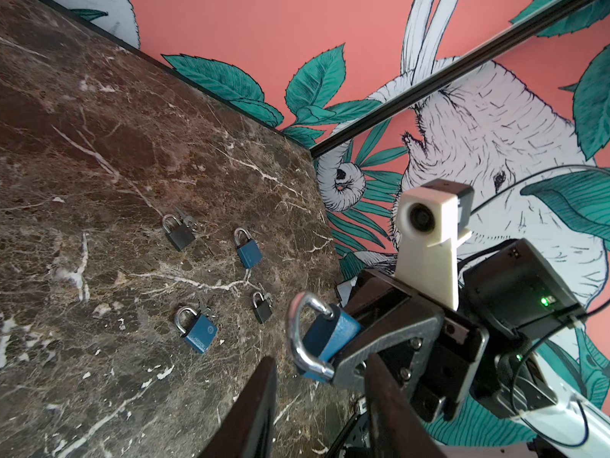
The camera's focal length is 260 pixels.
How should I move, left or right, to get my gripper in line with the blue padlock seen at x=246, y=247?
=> left
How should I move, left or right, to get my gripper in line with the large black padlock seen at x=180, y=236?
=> left
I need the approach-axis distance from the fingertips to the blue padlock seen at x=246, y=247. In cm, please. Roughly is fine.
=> 35 centimeters
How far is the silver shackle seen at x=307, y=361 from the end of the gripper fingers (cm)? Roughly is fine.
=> 3 centimeters
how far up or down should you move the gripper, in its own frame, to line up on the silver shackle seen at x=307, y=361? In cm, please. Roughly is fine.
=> down 2 centimeters
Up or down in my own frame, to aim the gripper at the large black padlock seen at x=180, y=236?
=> down
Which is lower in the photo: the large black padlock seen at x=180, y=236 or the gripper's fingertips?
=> the gripper's fingertips
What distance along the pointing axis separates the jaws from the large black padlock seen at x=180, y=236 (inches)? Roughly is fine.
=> 11 inches
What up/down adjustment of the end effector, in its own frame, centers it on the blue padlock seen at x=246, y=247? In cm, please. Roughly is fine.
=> down 17 centimeters
